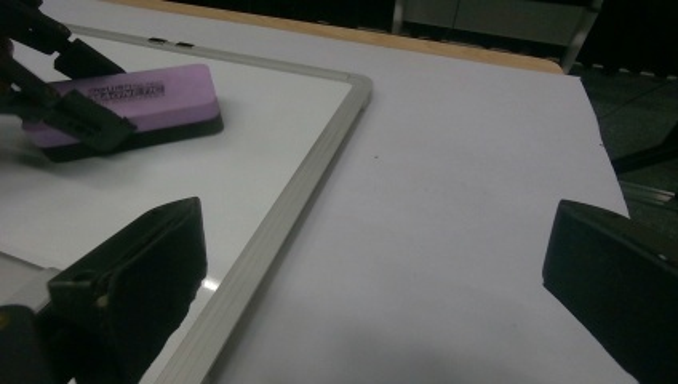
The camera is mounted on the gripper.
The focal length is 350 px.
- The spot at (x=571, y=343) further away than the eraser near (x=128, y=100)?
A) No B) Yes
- A)
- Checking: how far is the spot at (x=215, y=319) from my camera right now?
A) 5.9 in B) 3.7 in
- A)
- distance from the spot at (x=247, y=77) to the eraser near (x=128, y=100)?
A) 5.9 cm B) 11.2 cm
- B)
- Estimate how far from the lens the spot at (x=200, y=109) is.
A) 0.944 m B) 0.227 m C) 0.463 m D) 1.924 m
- B)
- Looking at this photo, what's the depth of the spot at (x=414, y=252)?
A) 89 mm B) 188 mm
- B)
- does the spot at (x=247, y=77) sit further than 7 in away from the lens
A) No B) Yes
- B)
